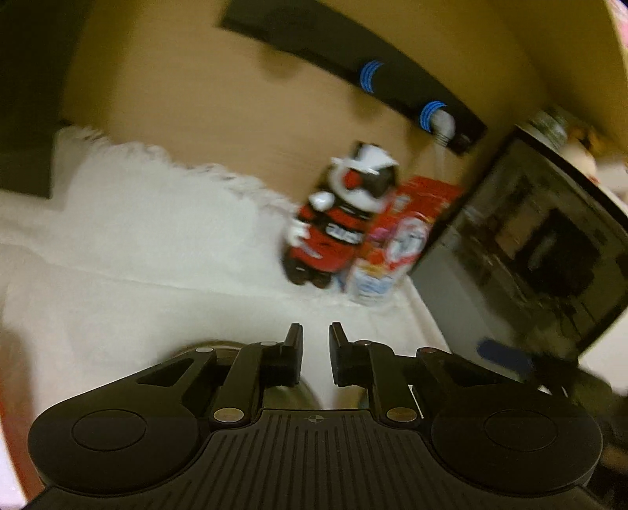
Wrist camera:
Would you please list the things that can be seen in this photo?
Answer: There is a black gripper, a white cloth, a figurine, a red packet, a black strip with blue rings and a white plug in it, and a device with a dark screen.
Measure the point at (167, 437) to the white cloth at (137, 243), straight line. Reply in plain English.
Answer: Just about 35.7 cm.
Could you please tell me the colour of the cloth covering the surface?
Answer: The cloth is white.
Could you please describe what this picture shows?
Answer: A black two-fingered gripper reaches over a surface covered with a white cloth, where a black, white and red figurine stands beside a red packet, with a dark-screened device to the right.
